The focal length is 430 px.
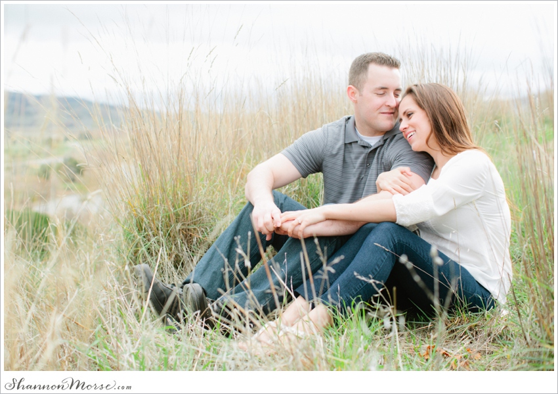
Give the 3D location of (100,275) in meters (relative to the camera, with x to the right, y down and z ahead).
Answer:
(-0.75, 0.33, 1.82)

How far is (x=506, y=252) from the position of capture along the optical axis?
67.4 inches

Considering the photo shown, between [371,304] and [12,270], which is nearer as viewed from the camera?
[12,270]

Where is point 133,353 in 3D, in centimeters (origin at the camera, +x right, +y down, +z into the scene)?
(-49, 53, 146)

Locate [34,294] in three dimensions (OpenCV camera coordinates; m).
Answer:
(-1.11, 0.44, 1.96)

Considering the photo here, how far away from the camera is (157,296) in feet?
6.13

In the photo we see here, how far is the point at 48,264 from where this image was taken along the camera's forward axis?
1.65 meters

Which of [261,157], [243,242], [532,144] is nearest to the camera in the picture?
[532,144]

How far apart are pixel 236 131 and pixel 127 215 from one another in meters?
1.20

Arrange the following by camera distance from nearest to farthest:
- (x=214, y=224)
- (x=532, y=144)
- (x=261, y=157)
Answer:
(x=532, y=144) → (x=214, y=224) → (x=261, y=157)

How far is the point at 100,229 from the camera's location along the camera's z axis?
2.52 meters

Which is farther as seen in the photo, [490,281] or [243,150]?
[243,150]

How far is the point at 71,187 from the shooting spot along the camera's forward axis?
247 centimetres

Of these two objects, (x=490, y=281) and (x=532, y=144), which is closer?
(x=532, y=144)

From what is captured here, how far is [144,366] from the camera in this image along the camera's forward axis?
4.61 ft

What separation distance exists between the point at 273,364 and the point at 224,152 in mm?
1870

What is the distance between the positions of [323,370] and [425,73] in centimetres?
254

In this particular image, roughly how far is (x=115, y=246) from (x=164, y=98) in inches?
34.4

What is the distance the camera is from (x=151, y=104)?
245 cm

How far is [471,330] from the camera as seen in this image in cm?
177

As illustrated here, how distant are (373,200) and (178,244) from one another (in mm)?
1174

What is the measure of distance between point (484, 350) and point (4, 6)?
2399 mm

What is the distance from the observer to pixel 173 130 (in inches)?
97.6
